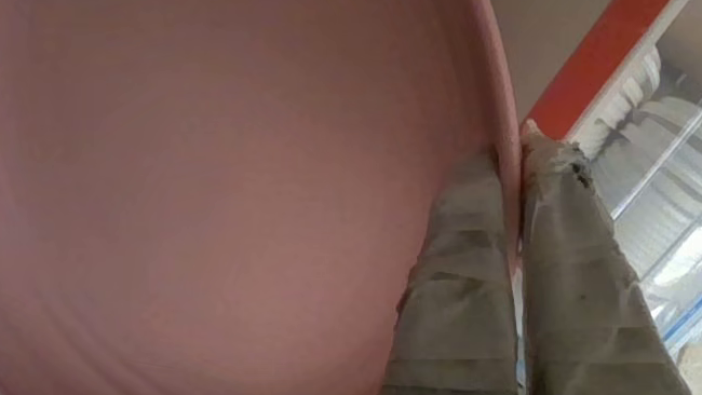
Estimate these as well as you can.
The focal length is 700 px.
In camera coordinates, point (x=237, y=283) has a depth of 0.18m.
The distance from the camera to point (x=351, y=305) is 0.16m.
Point (x=132, y=210) is at a depth of 0.19m.
Going straight from point (x=237, y=283) to point (x=692, y=281) covers 0.23m.
The camera sees point (x=610, y=141) at a depth of 0.34m.
In camera coordinates, point (x=223, y=226) has a depth of 0.18m.
The actual distance between point (x=351, y=305) and point (x=132, y=210) is close to 0.06m.
